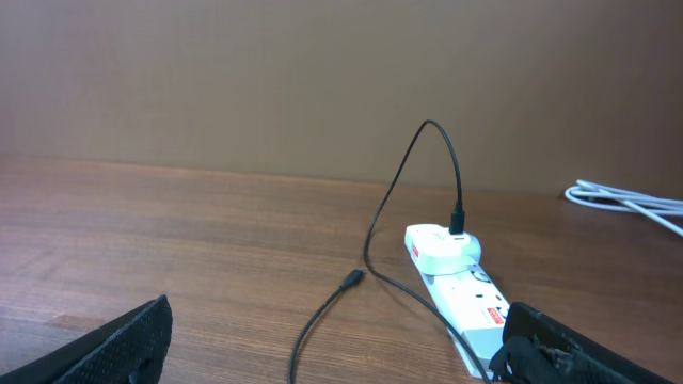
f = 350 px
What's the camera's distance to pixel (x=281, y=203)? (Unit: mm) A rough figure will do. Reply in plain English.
556mm or so.
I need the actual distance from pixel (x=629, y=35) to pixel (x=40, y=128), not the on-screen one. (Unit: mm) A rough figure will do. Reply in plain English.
The distance is about 1037mm.
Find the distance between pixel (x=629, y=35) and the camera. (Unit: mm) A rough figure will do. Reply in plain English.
Pixel (x=629, y=35) sits about 494mm away.
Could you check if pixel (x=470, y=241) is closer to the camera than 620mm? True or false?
True.
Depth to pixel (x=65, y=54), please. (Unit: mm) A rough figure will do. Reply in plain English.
Roughly 611mm from the viewpoint.
